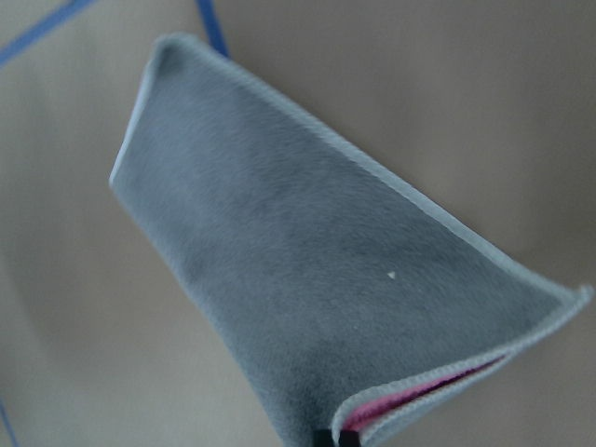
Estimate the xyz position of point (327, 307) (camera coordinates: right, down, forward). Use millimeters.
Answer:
(16, 47, 235)

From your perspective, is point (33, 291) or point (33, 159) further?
point (33, 291)

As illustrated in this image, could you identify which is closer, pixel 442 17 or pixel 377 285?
pixel 442 17

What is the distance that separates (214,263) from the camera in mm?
265

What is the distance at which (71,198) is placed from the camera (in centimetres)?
31.6

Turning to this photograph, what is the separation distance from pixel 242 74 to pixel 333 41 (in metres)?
0.05

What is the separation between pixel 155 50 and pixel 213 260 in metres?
0.13

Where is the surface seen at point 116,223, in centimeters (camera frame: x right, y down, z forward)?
(-12.7, 0.1, 30.0)

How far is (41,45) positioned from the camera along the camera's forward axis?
0.29 metres

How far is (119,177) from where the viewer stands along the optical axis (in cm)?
28.7

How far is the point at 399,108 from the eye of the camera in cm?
19.9

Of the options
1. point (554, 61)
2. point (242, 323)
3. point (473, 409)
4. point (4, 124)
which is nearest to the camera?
point (554, 61)

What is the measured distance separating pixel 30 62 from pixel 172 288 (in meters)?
0.19

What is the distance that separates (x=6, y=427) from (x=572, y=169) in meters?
0.55

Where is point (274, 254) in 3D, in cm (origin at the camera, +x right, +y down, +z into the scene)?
(-1.4, 1.9, 24.6)

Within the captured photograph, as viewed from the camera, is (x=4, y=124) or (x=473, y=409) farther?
(x=4, y=124)

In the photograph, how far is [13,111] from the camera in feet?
1.06

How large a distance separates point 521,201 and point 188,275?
0.20m

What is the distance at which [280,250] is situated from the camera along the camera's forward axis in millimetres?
243

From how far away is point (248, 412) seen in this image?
0.946ft

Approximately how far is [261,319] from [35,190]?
0.22m

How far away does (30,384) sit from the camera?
0.41 meters

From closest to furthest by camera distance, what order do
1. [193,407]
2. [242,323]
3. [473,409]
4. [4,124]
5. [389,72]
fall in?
[389,72]
[473,409]
[242,323]
[193,407]
[4,124]
